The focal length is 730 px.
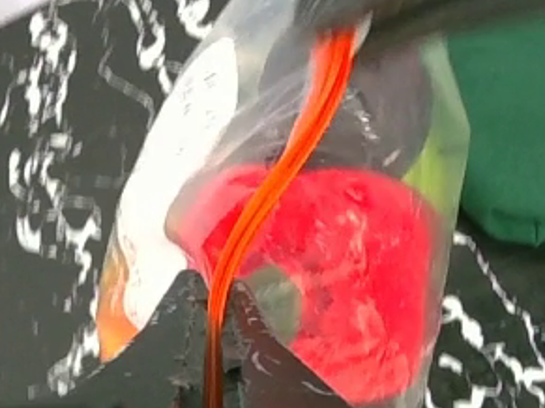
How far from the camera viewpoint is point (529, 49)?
0.417m

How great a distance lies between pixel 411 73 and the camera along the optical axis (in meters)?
0.215

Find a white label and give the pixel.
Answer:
[190, 128]

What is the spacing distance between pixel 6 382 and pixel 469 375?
0.810 ft

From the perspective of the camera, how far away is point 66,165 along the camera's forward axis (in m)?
0.465

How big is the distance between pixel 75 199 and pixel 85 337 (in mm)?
93

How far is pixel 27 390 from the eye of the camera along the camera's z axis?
1.293 feet

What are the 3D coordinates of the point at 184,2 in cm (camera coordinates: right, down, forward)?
(-6.3, -14.4, 51.8)

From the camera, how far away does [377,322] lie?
0.645ft

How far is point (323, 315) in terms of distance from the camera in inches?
7.32

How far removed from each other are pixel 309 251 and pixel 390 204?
3.3 cm

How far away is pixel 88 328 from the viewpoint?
406mm

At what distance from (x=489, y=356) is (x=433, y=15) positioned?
0.239 meters

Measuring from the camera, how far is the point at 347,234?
19.2 cm

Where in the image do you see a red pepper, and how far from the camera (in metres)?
(349, 259), 0.192 metres

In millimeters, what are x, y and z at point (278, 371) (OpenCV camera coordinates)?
(1, 22, 96)
